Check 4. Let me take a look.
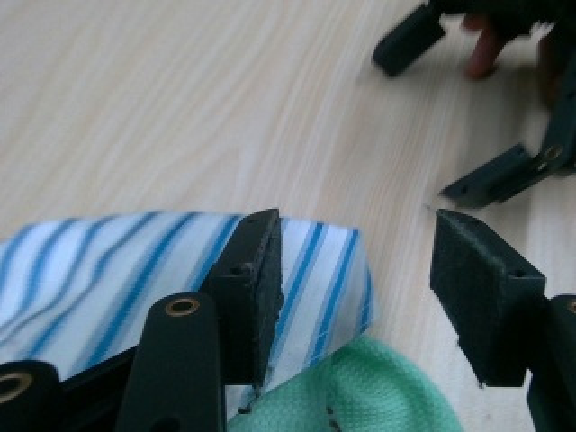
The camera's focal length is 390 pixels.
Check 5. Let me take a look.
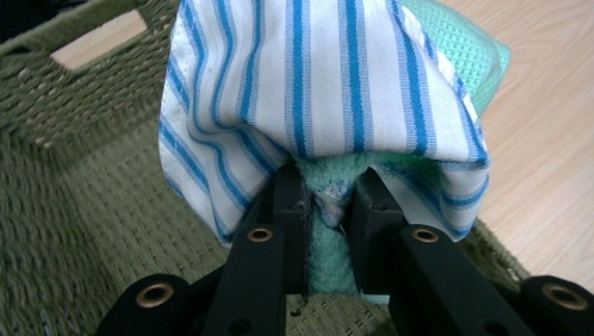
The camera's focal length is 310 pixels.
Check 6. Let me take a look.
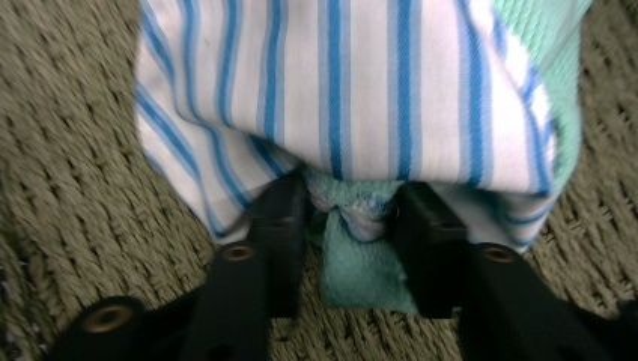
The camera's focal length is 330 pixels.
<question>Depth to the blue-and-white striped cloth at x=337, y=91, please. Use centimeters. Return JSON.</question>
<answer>{"estimate_cm": 7.3}</answer>
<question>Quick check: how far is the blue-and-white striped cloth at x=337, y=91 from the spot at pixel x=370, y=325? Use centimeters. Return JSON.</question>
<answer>{"estimate_cm": 9.1}</answer>
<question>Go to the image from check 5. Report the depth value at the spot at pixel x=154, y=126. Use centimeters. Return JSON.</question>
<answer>{"estimate_cm": 33.1}</answer>
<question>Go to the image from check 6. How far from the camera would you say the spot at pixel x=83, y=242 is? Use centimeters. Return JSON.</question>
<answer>{"estimate_cm": 12.7}</answer>
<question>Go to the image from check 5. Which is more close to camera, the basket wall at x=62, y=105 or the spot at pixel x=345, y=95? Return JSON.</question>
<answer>{"estimate": "spot at pixel x=345, y=95"}</answer>
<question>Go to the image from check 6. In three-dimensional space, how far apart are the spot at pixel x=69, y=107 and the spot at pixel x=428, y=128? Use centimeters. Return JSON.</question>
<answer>{"estimate_cm": 13.9}</answer>
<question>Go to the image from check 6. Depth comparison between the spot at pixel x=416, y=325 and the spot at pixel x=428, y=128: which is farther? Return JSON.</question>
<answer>{"estimate": "spot at pixel x=416, y=325"}</answer>
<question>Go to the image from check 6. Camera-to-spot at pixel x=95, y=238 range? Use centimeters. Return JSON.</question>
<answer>{"estimate_cm": 12.7}</answer>
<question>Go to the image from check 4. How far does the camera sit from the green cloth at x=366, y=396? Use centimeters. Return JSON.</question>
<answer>{"estimate_cm": 14.4}</answer>
